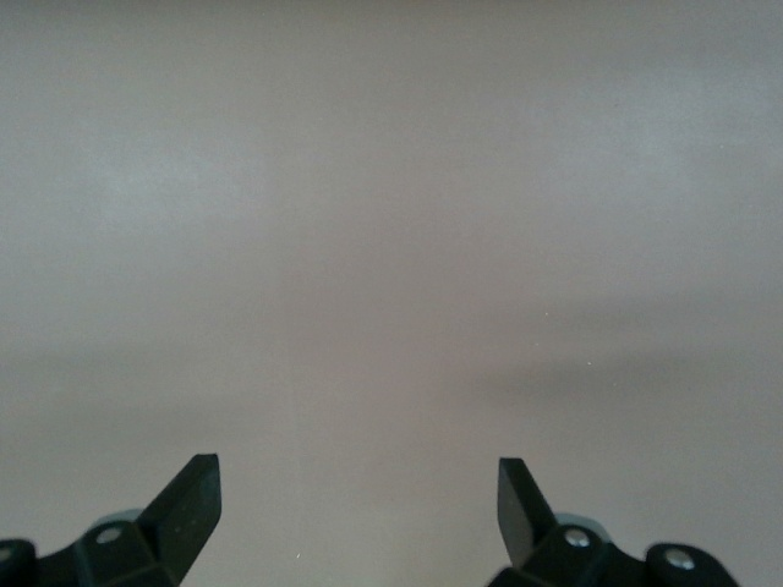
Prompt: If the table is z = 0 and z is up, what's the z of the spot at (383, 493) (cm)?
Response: 0.0 cm

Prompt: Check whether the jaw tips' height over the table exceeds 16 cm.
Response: Yes

